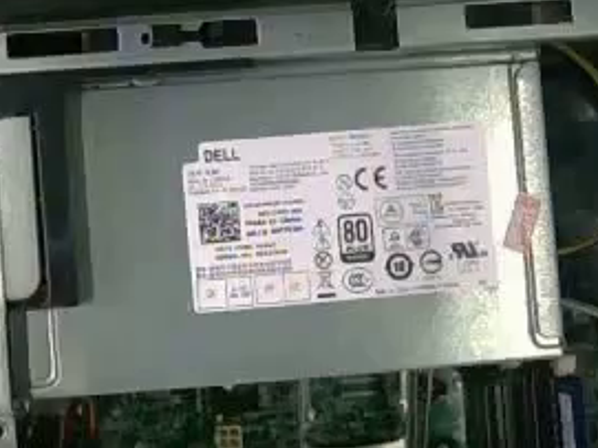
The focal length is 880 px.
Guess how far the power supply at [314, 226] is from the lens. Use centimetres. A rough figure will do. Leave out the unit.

22

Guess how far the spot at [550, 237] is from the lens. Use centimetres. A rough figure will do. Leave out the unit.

23

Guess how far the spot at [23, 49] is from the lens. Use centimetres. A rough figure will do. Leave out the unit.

20

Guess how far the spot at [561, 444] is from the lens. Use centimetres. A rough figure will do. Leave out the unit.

37

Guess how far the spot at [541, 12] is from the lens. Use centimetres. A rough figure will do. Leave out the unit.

23

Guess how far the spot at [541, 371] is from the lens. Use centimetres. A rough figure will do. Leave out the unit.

37

